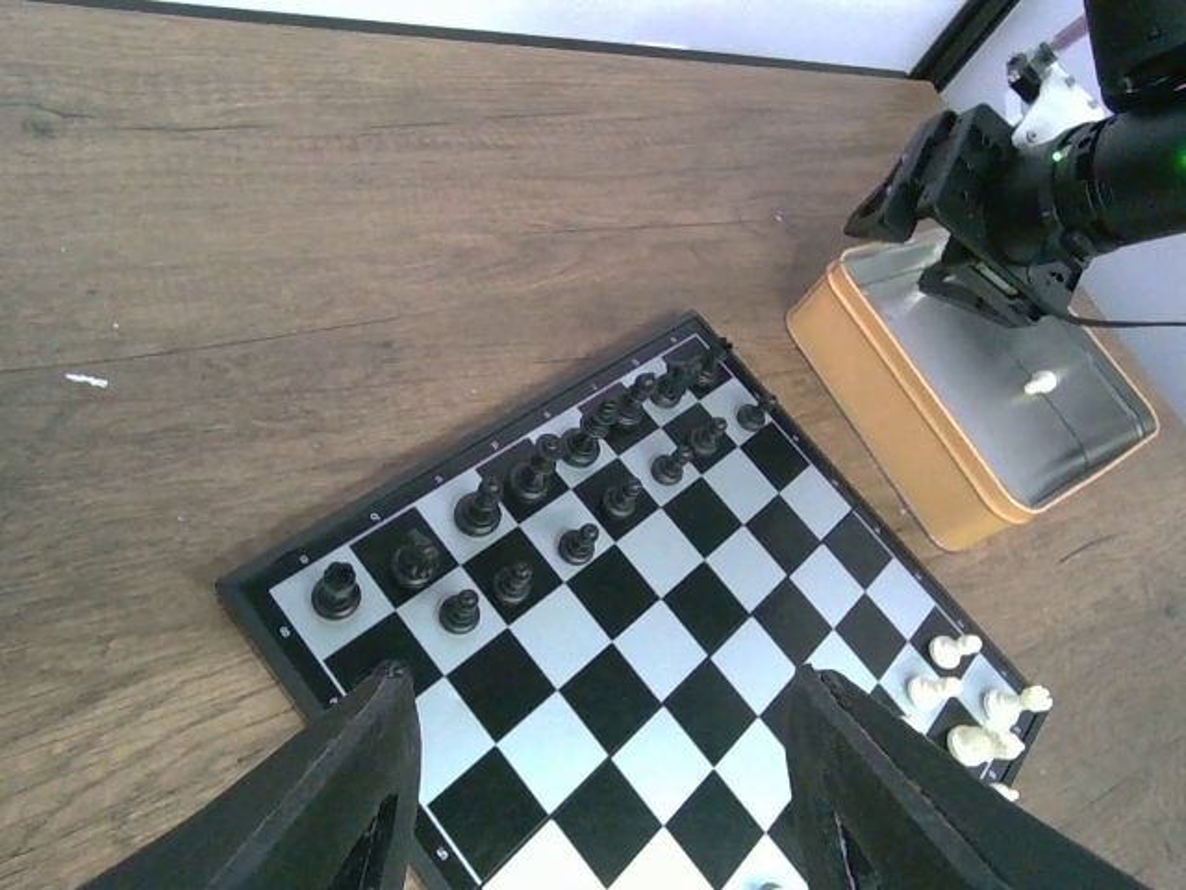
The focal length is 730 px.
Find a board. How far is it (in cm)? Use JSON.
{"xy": [603, 718], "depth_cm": 28.7}
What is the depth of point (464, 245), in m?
0.400
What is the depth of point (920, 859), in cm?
5.8
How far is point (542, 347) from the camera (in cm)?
38.6
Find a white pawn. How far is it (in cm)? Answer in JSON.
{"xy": [946, 649], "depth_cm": 35.7}
